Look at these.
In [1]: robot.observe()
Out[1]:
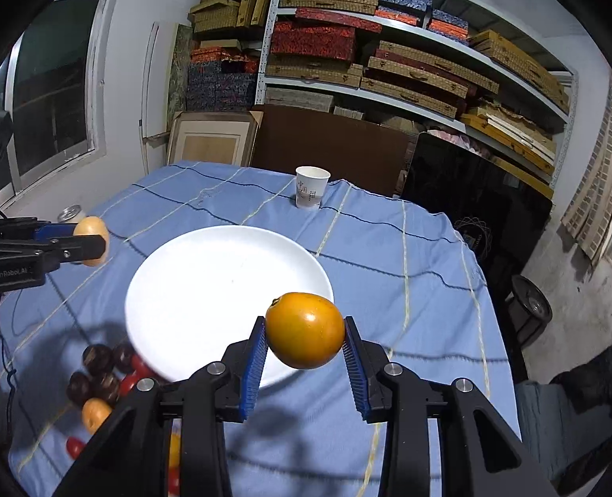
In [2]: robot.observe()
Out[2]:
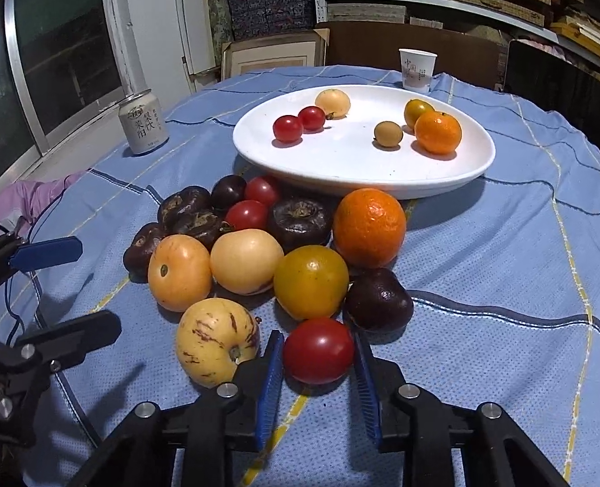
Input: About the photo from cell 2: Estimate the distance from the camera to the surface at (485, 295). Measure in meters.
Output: By my estimate, the surface at (485, 295) is 0.137 metres from the camera.
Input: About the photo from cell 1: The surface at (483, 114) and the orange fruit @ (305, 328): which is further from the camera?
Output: Between the orange fruit @ (305, 328) and the surface at (483, 114), the one that lies farther from the camera is the surface at (483, 114).
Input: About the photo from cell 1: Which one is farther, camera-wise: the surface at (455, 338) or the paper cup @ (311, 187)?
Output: Of the surface at (455, 338) and the paper cup @ (311, 187), the one with the larger depth is the paper cup @ (311, 187).
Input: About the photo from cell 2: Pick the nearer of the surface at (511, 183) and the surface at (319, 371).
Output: Of the surface at (511, 183) and the surface at (319, 371), the shallower in depth is the surface at (319, 371).
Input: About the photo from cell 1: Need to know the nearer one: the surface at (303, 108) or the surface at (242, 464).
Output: Between the surface at (242, 464) and the surface at (303, 108), the nearer to the camera turns out to be the surface at (242, 464).
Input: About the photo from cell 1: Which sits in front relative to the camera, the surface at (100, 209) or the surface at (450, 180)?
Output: Comparing the surface at (100, 209) and the surface at (450, 180), the smaller distance from the camera belongs to the surface at (100, 209).
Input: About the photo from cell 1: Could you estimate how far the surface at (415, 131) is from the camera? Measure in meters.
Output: The range from the camera to the surface at (415, 131) is 1.148 metres.
